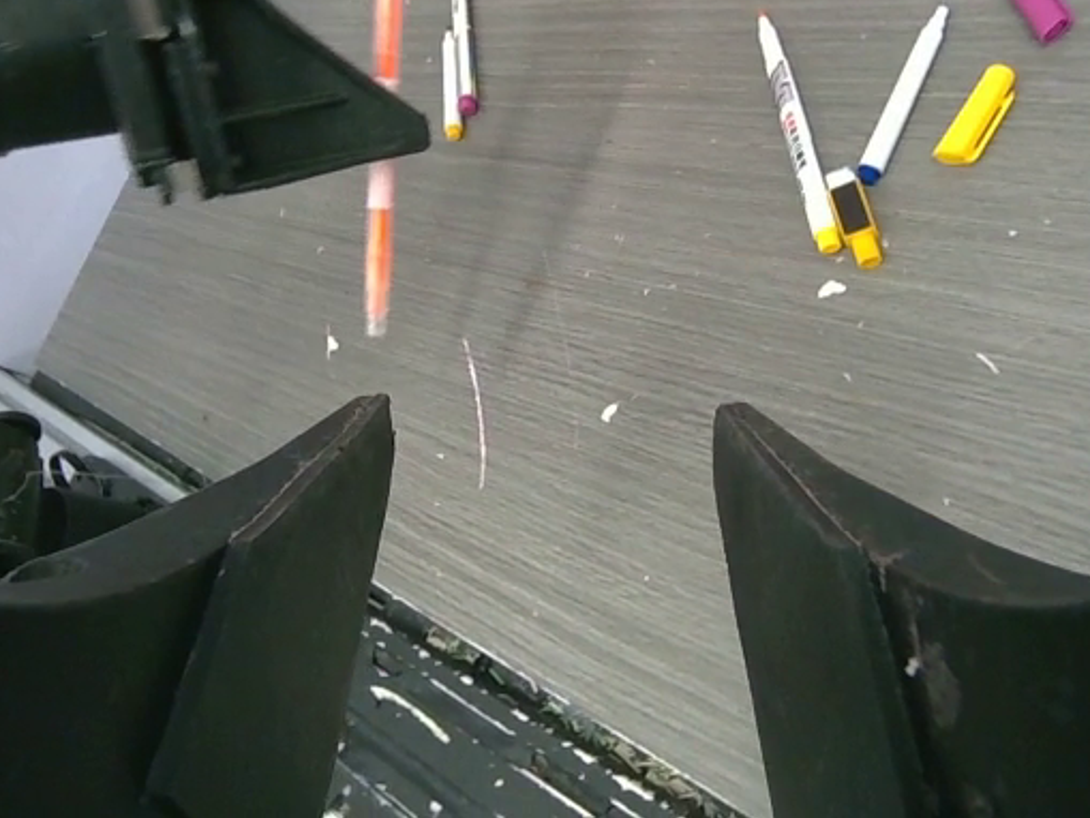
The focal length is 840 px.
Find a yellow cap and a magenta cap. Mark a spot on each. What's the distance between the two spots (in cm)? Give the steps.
Yellow cap: pixel (975, 125), depth ≈ 31.9 cm
Magenta cap: pixel (1041, 7), depth ≈ 32.0 cm
Gap across the image ≈ 5.3 cm
Depth gap = 32.0 - 31.9 = 0.1 cm
Distance = sqrt(gap across the image^2 + depth gap^2) = sqrt(5.3^2 + 0.1^2) = 5.3 cm
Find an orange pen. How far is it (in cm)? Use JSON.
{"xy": [375, 200], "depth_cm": 32.9}
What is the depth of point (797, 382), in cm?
33.0
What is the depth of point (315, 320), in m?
0.495
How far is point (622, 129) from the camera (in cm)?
42.3
